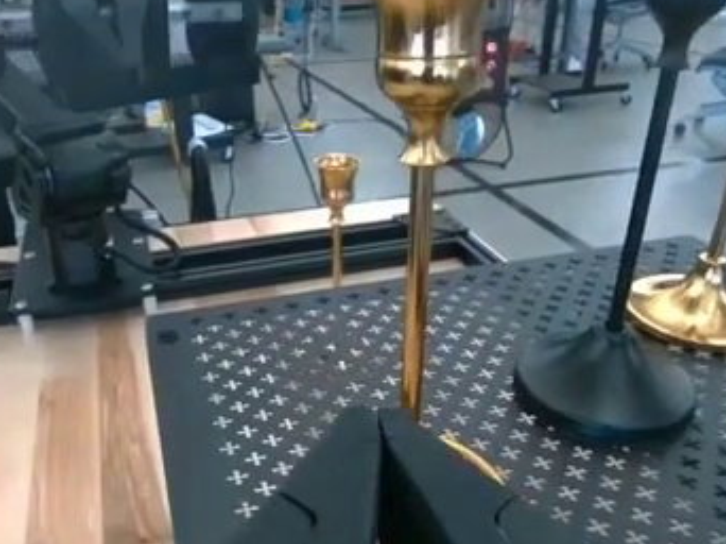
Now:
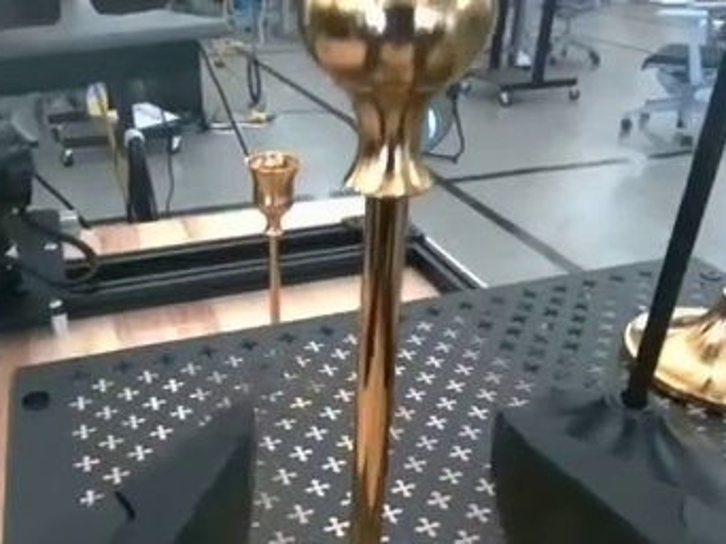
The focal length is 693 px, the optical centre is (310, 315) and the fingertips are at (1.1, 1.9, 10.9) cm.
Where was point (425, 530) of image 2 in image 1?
[458, 420]
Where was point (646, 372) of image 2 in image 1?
[622, 305]
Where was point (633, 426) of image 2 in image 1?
[613, 343]
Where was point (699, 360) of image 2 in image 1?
[684, 311]
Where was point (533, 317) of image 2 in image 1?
[551, 282]
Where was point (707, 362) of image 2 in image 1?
[691, 312]
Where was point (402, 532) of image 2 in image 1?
[441, 421]
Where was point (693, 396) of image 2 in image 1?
[676, 338]
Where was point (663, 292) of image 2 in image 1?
[630, 244]
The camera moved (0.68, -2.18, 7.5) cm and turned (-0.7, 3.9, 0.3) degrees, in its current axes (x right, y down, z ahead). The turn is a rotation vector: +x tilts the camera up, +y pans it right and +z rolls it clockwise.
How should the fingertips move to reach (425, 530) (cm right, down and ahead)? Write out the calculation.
In image 1: (458, 420)
Lens distortion: small
Corrected for the turn = (458, 420) rotated by (0.7, -3.9, -0.3) degrees = (410, 409)
Disparity in y = 409 - 530 = -121 px
Pixels from centre = 409 - 315 = 94 px
Depth = (focal length * move down - pixels from centre * move ahead) / disparity = (693 * (-2.18) - 94 * 7.5) / (-121) = (-1510.74 - 705) / (-121) = -2215.74 / (-121) = 18.3 cm
Right of the camera = (x - centre x) * depth / focal length = (425 - 310) * 18.3 / 693 = 3.0 cm
Down from the camera = (y - centre y) * depth / focal length = (530 - 315) * 18.3 / 693 = 5.7 cm
From the fingertips = (right, down, depth) - fingertips = (3.0, 5.7, 18.3) - (1.1, 1.9, 10.9) = (1.9, 3.8, 7.4) cm
Between the fingers? no
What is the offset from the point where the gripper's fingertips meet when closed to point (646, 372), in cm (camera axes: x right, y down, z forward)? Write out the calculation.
In image 1: (622, 305)
Lens distortion: small
Corrected for the turn = (622, 305) rotated by (0.7, -3.9, -0.3) degrees = (567, 295)
Disparity in x = 567 - 646 = -79 px
Pixels from centre = 567 - 310 = 257 px
Depth = (focal length * move right - pixels from centre * move ahead) / disparity = (693 * 0.68 - 257 * 7.5) / (-79) = (471.24 - 1927.5) / (-79) = -1456.26 / (-79) = 18.4 cm
Right of the camera = (x - centre x) * depth / focal length = (646 - 310) * 18.4 / 693 = 8.9 cm
Down from the camera = (y - centre y) * depth / focal length = (372 - 315) * 18.4 / 693 = 1.5 cm
From the fingertips = (right, down, depth) - fingertips = (8.9, 1.5, 18.4) - (1.1, 1.9, 10.9) = (7.8, -0.4, 7.5) cm
Between the fingers? no
